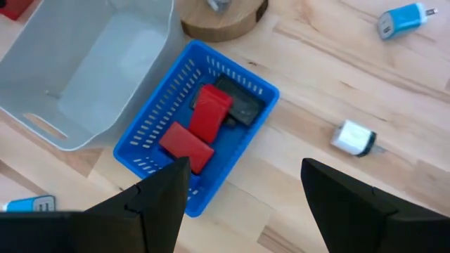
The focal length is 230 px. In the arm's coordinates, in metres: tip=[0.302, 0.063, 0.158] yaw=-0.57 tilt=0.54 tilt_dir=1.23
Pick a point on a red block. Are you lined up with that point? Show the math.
Red block: at (180, 143)
Where the gripper would land: (253, 165)
Error right in the picture ≈ -0.085 m
Error up in the picture ≈ 0.026 m
Picture right, in the arm's axes = (cos(yaw), sin(yaw)) = (cos(-0.57), sin(-0.57)) = (0.842, -0.540)
Picture up, in the arm's axes = (-sin(yaw), cos(yaw)) = (0.540, 0.842)
Move = error right × picture right + error up × picture up = -0.085 × (0.842, -0.540) + 0.026 × (0.540, 0.842) = (-0.058, 0.068) m
Target = tip + move = (0.302, 0.063) + (-0.058, 0.068) = (0.244, 0.131) m
Distance to move = √((-0.058)² + 0.068²) = 0.089 m
Lined up (within 0.02 m)? 0.089 ≥ 0.02, so no
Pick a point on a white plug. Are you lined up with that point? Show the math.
White plug: at (354, 139)
Where the gripper would land: (253, 165)
Error right in the picture ≈ 0.107 m
Error up in the picture ≈ 0.027 m
Picture right, in the arm's axes = (cos(yaw), sin(yaw)) = (cos(-0.57), sin(-0.57)) = (0.842, -0.540)
Picture up, in the arm's axes = (-sin(yaw), cos(yaw)) = (0.540, 0.842)
Move = error right × picture right + error up × picture up = 0.107 × (0.842, -0.540) + 0.027 × (0.540, 0.842) = (0.105, -0.035) m
Target = tip + move = (0.302, 0.063) + (0.105, -0.035) = (0.407, 0.028) m
Distance to move = √(0.105² + (-0.035)²) = 0.111 m
Lined up (within 0.02 m)? 0.111 ≥ 0.02, so no
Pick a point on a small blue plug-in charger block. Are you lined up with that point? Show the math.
Small blue plug-in charger block: at (402, 20)
Where the gripper would land: (253, 165)
Error right in the picture ≈ 0.171 m
Error up in the picture ≈ 0.161 m
Picture right, in the arm's axes = (cos(yaw), sin(yaw)) = (cos(-0.57), sin(-0.57)) = (0.842, -0.540)
Picture up, in the arm's axes = (-sin(yaw), cos(yaw)) = (0.540, 0.842)
Move = error right × picture right + error up × picture up = 0.171 × (0.842, -0.540) + 0.161 × (0.540, 0.842) = (0.231, 0.043) m
Target = tip + move = (0.302, 0.063) + (0.231, 0.043) = (0.533, 0.106) m
Distance to move = √(0.231² + 0.043²) = 0.235 m
Lined up (within 0.02 m)? 0.235 ≥ 0.02, so no
